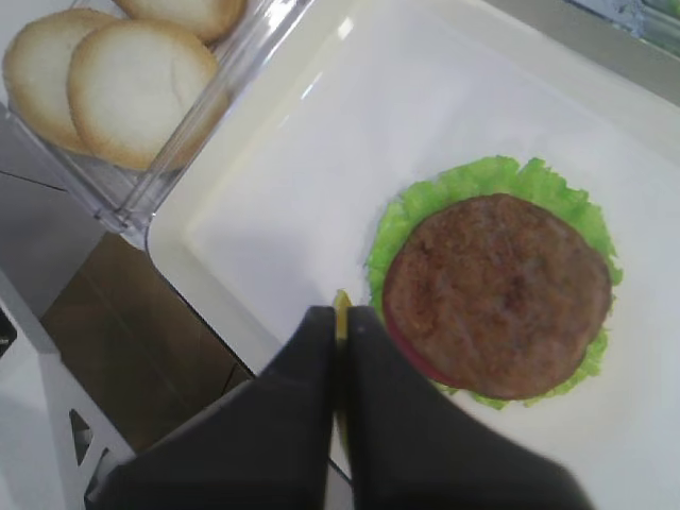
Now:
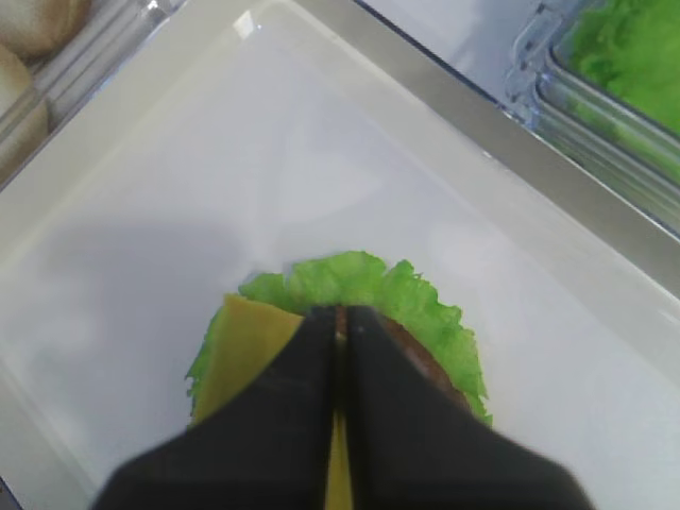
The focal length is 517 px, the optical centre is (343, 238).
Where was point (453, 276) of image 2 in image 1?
[575, 172]
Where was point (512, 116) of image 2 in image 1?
[620, 27]
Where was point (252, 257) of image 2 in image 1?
[399, 178]
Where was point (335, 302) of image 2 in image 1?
[477, 198]
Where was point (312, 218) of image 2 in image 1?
[447, 140]
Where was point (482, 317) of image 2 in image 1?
[605, 202]
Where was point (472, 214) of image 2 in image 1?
[588, 118]
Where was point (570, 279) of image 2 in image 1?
out of view
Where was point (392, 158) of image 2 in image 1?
[512, 82]
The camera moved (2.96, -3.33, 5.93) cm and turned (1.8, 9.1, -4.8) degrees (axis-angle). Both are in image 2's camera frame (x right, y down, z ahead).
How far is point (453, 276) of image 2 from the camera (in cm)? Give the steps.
Same point in image 1: (575, 172)
Lens distortion: small
Without the rotation = (575, 172) rotated by (-1.8, -9.1, 4.8) degrees = (485, 207)
Disparity in y = 207 − 276 = -69 px
Pixels from centre = 207 − 238 = -31 px
Depth = (focal length × move down − pixels from centre × move ahead) / disparity = (517 × (-3.33) − (-31) × 5.93) / (-69) = (-1721.61 − (-183.83)) / (-69) = -1537.78 / (-69) = 22.3 cm
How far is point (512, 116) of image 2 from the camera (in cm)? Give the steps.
Same point in image 1: (620, 27)
Lens distortion: small
Without the rotation = (620, 27) rotated by (-1.8, -9.1, 4.8) degrees = (534, 78)
Disparity in y = 78 − 116 = -38 px
Pixels from centre = 78 − 238 = -160 px
Depth = (focal length × move down − pixels from centre × move ahead) / disparity = (517 × (-3.33) − (-160) × 5.93) / (-38) = (-1721.61 − (-948.8)) / (-38) = -772.81 / (-38) = 20.3 cm
